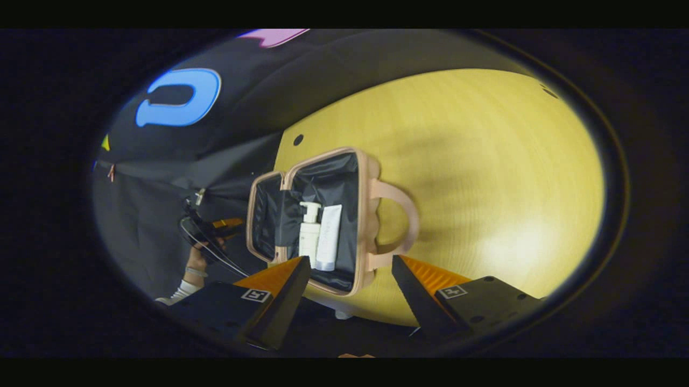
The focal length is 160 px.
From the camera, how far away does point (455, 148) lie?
216 millimetres

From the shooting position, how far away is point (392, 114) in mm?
300

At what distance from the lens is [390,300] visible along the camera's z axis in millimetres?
260

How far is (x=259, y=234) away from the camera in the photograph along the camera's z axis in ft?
1.54

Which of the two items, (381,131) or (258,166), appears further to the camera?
(258,166)

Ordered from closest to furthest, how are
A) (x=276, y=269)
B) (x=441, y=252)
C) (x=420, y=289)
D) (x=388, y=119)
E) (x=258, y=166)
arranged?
1. (x=420, y=289)
2. (x=276, y=269)
3. (x=441, y=252)
4. (x=388, y=119)
5. (x=258, y=166)

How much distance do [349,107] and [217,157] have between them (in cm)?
52.0

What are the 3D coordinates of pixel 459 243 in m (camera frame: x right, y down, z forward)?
(0.180, 0.066, 0.200)

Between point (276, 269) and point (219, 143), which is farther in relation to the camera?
point (219, 143)

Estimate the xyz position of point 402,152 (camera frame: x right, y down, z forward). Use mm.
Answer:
(111, -116, 281)

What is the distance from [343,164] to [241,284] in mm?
288

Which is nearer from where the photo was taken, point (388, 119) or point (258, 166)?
point (388, 119)

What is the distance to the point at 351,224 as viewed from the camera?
1.035 feet

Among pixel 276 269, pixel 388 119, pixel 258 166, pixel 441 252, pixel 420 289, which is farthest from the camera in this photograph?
pixel 258 166

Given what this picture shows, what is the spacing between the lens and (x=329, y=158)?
0.32 m

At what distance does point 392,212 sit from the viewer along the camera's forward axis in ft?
0.93

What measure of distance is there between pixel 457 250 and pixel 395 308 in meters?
0.18

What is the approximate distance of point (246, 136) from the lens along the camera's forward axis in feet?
1.54

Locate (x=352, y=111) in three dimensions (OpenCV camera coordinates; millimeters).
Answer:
(20, -300, 376)

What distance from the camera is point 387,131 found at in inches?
12.07

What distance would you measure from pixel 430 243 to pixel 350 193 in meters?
0.18

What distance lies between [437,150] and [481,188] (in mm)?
111

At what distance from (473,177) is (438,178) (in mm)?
67
